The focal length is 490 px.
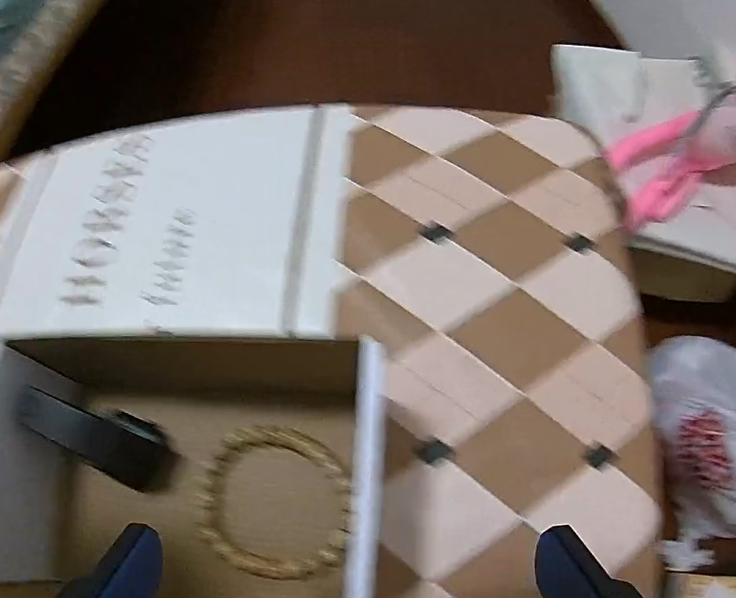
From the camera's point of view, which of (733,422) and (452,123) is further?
(733,422)

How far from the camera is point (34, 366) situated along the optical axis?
196mm

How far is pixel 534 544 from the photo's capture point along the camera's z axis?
0.19 m

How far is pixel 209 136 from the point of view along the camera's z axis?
0.32m

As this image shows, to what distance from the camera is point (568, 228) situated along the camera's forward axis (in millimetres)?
267

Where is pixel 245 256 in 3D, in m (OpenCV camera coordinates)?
(-0.068, -0.025, 0.267)

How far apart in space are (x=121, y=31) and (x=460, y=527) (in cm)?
164.8

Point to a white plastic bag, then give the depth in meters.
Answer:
(722, 443), 0.440 meters

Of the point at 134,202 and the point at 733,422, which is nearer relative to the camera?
the point at 134,202

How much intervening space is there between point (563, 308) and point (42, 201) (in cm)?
36.4

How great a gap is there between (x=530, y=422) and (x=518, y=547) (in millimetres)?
59

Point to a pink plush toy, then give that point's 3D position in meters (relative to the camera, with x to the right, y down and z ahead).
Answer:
[706, 152], at (0.489, -0.242, 0.564)

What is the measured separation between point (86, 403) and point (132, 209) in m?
0.13

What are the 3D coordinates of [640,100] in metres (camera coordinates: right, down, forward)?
(0.448, -0.354, 0.673)

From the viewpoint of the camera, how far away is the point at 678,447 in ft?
1.63

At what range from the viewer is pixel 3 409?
0.569 ft

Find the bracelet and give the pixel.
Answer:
[206,506]

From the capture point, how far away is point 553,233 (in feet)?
0.87

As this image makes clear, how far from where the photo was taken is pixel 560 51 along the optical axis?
0.74 meters
